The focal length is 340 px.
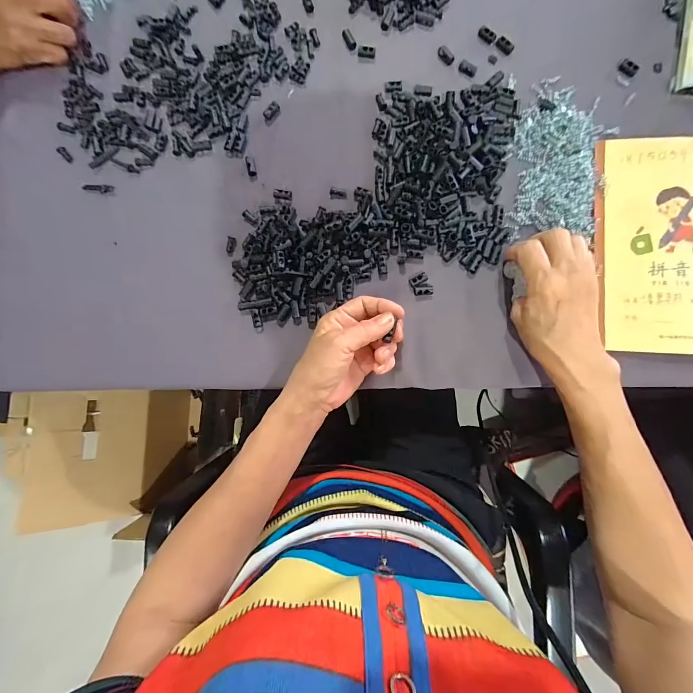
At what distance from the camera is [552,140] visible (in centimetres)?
34.5

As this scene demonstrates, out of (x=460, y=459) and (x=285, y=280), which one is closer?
(x=285, y=280)

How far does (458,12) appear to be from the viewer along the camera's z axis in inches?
14.28

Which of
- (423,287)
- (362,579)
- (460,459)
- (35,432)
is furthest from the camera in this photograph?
(35,432)

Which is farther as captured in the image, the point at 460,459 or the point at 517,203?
the point at 460,459

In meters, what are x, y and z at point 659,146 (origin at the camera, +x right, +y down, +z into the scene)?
(0.306, -0.196, 0.333)

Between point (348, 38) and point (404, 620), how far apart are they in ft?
1.723

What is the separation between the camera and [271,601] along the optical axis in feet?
0.690

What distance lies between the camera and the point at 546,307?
0.928 feet

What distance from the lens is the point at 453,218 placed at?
34.1 cm

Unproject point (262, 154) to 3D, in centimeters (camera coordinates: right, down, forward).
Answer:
(-8.9, -20.5, 36.4)

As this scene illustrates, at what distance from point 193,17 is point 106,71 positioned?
11.5cm

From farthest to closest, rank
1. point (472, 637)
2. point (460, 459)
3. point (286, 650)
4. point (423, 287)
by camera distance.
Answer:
1. point (460, 459)
2. point (423, 287)
3. point (472, 637)
4. point (286, 650)

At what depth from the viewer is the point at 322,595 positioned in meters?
0.222

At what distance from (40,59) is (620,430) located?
26.54 inches

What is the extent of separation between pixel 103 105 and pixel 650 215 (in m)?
0.584

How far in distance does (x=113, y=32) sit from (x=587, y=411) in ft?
2.043

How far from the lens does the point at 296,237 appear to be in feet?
1.121

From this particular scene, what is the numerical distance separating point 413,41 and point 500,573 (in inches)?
27.66

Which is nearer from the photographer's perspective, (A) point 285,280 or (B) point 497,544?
(A) point 285,280

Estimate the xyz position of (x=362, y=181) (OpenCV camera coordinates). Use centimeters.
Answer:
(1.7, -17.2, 35.4)

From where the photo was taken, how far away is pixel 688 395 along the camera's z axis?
39.8 centimetres

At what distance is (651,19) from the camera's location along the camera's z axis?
14.23 inches
